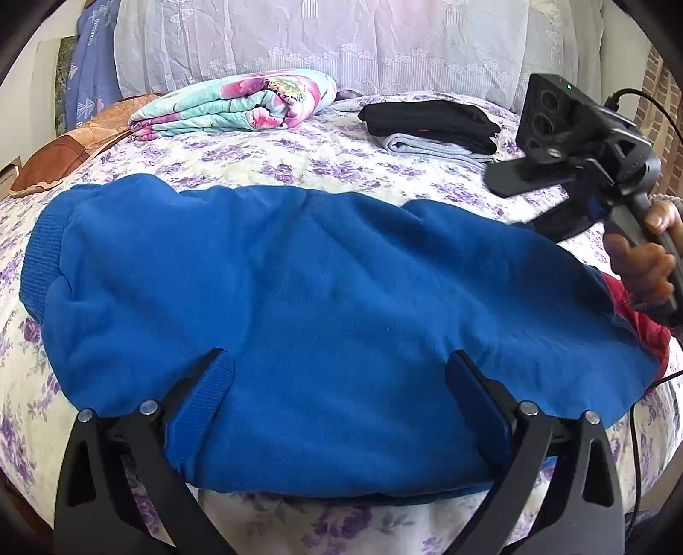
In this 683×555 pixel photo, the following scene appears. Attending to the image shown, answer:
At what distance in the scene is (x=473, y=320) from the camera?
0.114 meters

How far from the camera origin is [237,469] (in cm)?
7.1

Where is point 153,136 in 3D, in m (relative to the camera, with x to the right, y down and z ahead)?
(-0.417, -0.324, 0.413)

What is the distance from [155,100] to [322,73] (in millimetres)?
484

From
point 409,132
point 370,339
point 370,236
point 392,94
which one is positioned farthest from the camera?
point 392,94

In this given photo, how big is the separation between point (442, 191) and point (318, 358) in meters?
0.274

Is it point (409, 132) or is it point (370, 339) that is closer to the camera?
point (370, 339)

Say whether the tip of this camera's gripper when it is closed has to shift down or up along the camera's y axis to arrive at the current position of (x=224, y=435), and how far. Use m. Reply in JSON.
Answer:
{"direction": "down", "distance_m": 0.023}

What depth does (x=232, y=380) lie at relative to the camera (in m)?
0.096

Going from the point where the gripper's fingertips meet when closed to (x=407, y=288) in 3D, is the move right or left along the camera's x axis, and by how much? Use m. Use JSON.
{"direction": "right", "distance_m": 0.032}

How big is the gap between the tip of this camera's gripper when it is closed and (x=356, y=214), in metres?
0.070

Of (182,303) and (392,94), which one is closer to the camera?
(182,303)

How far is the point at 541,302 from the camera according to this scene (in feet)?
0.386

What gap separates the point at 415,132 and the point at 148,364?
18.67 inches

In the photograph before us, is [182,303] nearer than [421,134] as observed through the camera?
Yes

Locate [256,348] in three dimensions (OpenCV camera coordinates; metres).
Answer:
(-0.035, 0.029, 0.106)

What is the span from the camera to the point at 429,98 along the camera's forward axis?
0.596 meters

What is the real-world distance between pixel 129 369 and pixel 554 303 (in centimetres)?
21.7

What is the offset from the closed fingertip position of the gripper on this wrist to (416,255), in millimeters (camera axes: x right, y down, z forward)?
(40, -48, 1)

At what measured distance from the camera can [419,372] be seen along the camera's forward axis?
10.0cm

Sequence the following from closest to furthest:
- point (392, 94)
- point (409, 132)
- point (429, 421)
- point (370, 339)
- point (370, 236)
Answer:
point (429, 421) → point (370, 339) → point (370, 236) → point (409, 132) → point (392, 94)

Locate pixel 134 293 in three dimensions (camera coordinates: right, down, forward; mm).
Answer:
(-86, 5, 86)

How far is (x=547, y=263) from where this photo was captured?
0.120m

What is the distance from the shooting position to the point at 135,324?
85mm

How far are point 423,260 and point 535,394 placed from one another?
3.50 inches

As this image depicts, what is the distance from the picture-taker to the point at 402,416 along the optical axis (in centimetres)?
8.9

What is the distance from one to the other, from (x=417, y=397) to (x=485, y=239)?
9.3 centimetres
